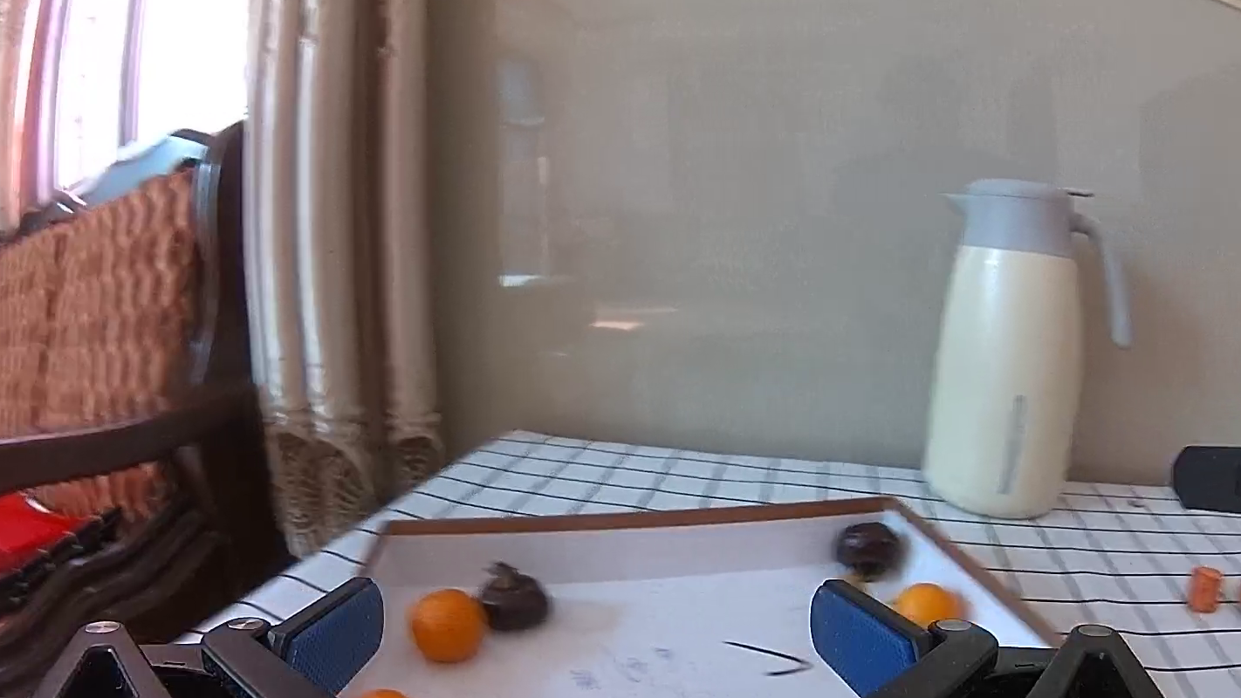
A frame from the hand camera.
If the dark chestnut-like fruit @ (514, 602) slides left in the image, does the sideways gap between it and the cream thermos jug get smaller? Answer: no
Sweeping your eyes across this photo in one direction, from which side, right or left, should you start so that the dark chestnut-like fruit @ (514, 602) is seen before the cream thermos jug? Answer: left
